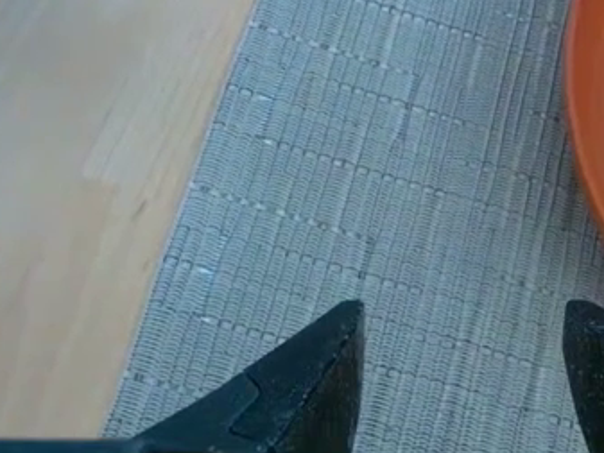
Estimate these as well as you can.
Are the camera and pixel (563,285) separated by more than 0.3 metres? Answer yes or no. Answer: No.
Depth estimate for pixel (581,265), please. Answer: I'd say 0.167 metres.
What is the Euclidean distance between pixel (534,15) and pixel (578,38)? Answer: About 0.040 metres.
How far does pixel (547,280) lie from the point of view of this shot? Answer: Roughly 0.167 metres.
